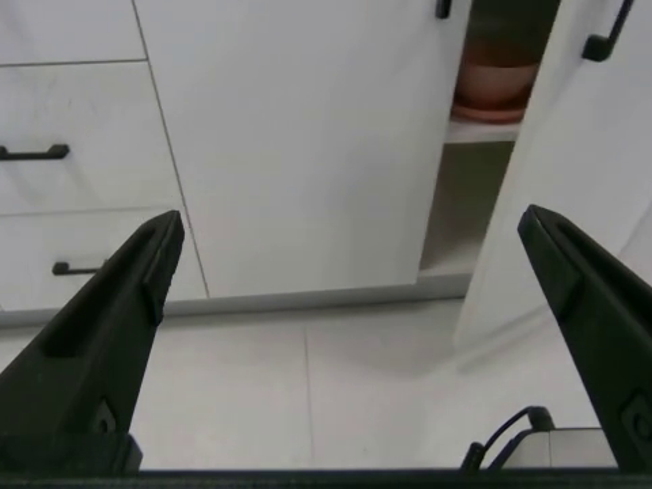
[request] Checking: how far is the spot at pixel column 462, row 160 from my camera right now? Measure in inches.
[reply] The depth is 38.4 inches.
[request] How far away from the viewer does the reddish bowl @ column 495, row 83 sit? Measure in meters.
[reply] It's about 0.654 meters away.
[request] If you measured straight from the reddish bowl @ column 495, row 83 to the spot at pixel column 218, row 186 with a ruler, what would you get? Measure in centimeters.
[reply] Approximately 43.3 centimeters.
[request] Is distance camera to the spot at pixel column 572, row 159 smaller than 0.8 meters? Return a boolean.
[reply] True
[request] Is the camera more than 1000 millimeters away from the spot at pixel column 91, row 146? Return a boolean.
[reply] False
